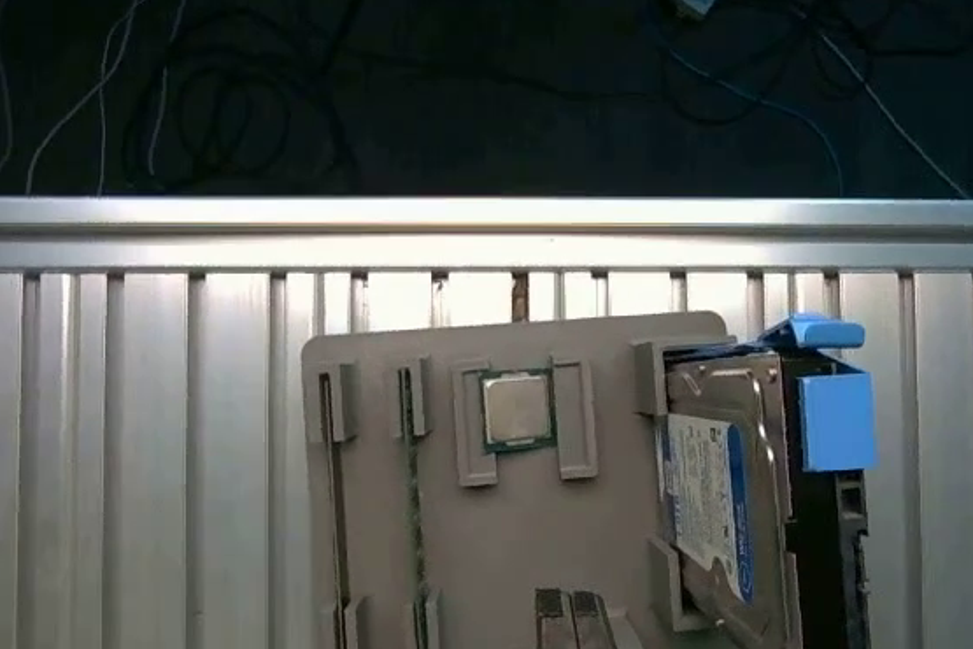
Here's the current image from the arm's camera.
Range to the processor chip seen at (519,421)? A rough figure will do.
Approximately 13 in
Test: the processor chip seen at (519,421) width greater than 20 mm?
Yep
